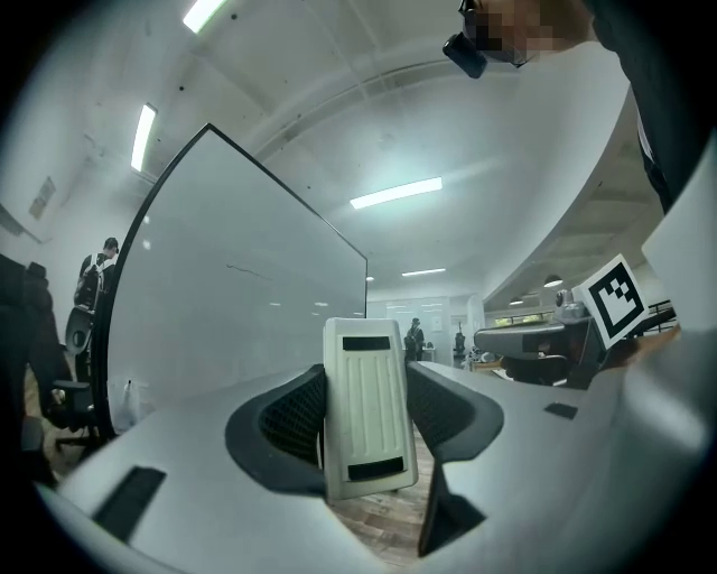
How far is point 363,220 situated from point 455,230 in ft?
7.874

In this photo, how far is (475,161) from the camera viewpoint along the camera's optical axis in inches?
83.90

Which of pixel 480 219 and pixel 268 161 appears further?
pixel 480 219

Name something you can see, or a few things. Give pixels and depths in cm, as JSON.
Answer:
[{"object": "eraser", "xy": [364, 409], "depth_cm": 8.0}]

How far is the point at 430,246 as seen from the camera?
4.802m

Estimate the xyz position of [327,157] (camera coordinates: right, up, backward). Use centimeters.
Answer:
(-54.7, 211.7, -239.2)

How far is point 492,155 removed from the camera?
191.4 cm

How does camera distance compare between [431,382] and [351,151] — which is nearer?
[431,382]

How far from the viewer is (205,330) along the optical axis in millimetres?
377

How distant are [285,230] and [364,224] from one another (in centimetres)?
371.2

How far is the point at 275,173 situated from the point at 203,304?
3284 millimetres

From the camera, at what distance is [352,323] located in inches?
4.10

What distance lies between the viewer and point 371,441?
0.239 feet

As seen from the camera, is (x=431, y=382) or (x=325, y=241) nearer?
(x=431, y=382)

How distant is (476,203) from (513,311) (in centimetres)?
508.9

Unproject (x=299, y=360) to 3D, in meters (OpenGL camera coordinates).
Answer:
(-0.270, -0.335, -0.687)

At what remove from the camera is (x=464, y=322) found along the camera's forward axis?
512.2 centimetres

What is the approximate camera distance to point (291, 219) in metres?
0.728
